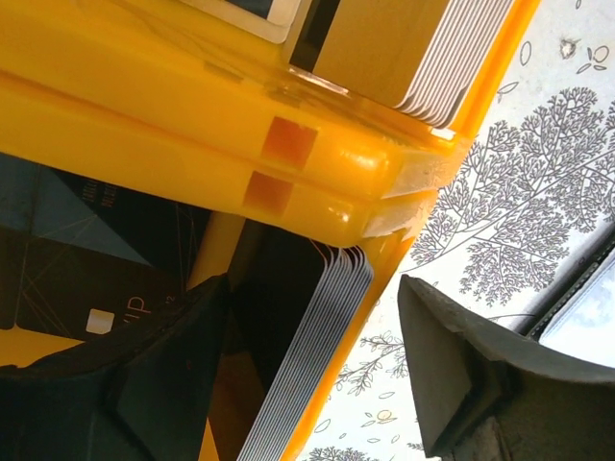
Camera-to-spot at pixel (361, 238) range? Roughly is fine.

~85mm

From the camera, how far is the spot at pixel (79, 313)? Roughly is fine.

~154mm

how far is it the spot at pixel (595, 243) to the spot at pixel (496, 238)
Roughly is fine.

~50mm

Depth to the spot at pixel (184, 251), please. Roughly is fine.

~150mm

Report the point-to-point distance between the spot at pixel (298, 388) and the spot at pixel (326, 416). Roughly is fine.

~98mm

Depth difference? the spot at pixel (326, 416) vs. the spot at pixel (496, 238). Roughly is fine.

~33mm

